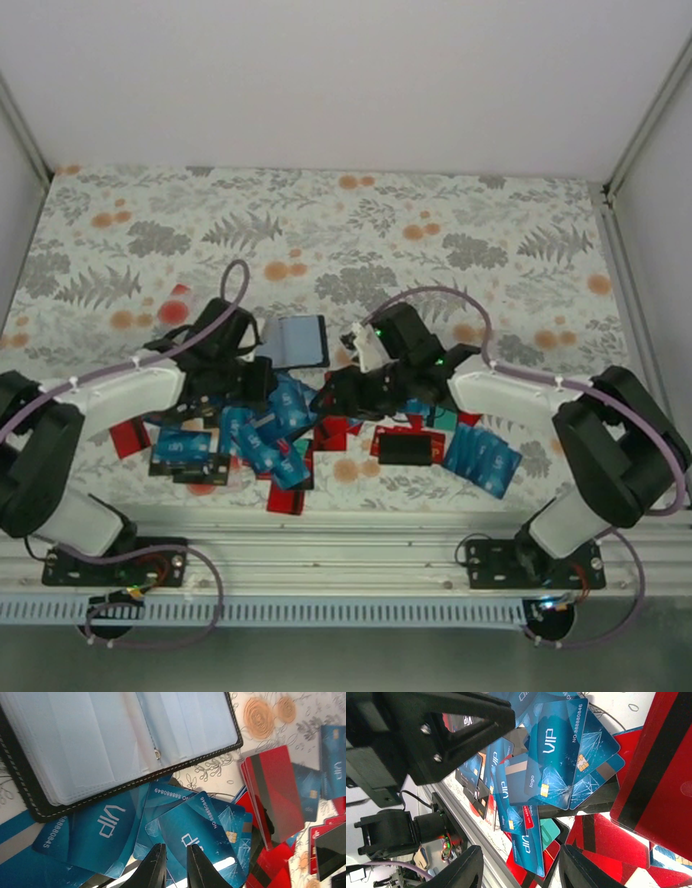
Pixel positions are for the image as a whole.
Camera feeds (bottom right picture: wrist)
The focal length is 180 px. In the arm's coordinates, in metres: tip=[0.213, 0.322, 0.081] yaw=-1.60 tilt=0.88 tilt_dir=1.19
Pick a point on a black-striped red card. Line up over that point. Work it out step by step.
Black-striped red card: at (663, 774)
Going straight down, the gripper lands at: (588, 823)
Gap right in the picture ≈ 0.045 m
Gap up in the picture ≈ 0.041 m
Picture right, in the arm's axes = (cos(yaw), sin(yaw)) = (cos(-1.60), sin(-1.60)) = (-0.029, -1.000)
Picture up, in the arm's axes = (-sin(yaw), cos(yaw)) = (1.000, -0.029)
Move = gap right · picture right + gap up · picture up = 0.045 · (-0.029, -1.000) + 0.041 · (1.000, -0.029) = (0.040, -0.046) m
Goal = tip + move = (0.213, 0.322) + (0.040, -0.046) = (0.253, 0.276) m
Length of the move = √(0.040² + (-0.046)²) = 0.061 m
Lined up to begin with (within 0.02 m)? 0.061 ≥ 0.02, so no
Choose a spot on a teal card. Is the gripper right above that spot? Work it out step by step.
Teal card: at (548, 833)
Going straight down, the gripper lands at: (588, 823)
Gap right in the picture ≈ -0.042 m
Gap up in the picture ≈ -0.021 m
Picture right, in the arm's axes = (cos(yaw), sin(yaw)) = (cos(-1.60), sin(-1.60)) = (-0.029, -1.000)
Picture up, in the arm's axes = (-sin(yaw), cos(yaw)) = (1.000, -0.029)
Move = gap right · picture right + gap up · picture up = -0.042 · (-0.029, -1.000) + (-0.021) · (1.000, -0.029) = (-0.020, 0.043) m
Goal = tip + move = (0.213, 0.322) + (-0.020, 0.043) = (0.193, 0.365) m
Length of the move = √((-0.020)² + 0.043²) = 0.047 m
Lined up (within 0.02 m)? 0.047 ≥ 0.02, so no
